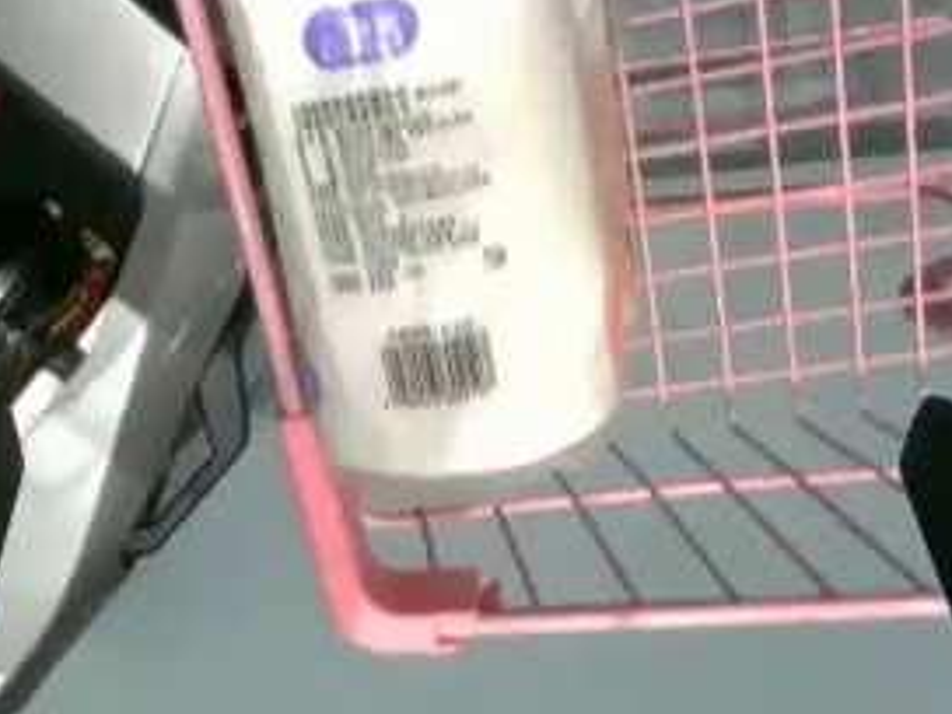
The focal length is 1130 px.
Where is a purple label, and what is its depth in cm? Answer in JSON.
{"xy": [358, 36], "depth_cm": 22.8}
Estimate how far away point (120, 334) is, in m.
0.812
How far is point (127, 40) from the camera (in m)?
0.742
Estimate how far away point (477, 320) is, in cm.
25.1
